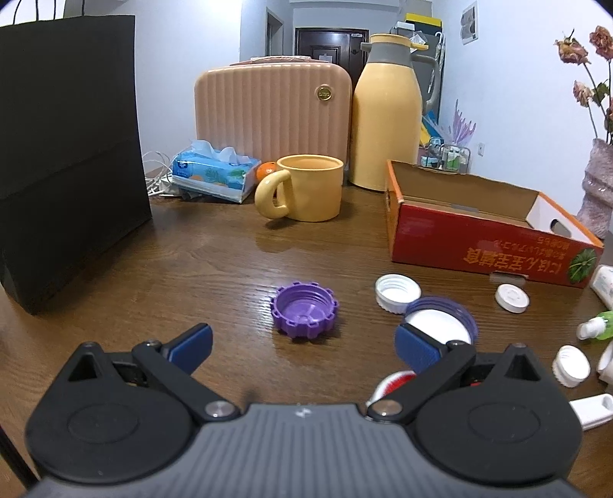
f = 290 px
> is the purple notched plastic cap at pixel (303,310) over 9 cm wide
Nope.
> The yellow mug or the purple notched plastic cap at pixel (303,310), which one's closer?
purple notched plastic cap
